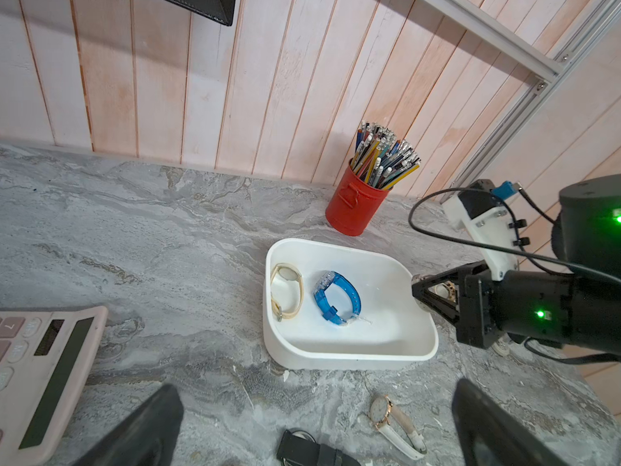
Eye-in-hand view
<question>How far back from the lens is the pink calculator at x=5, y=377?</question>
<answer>about 228 mm</answer>
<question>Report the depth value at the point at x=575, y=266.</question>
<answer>about 200 mm</answer>
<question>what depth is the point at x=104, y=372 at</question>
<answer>about 273 mm</answer>
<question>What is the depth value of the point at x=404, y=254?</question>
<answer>about 576 mm</answer>
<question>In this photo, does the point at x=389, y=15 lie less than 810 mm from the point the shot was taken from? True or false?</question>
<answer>true</answer>
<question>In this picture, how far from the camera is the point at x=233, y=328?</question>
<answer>about 347 mm</answer>
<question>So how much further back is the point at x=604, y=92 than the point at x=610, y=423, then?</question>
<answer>about 104 mm</answer>
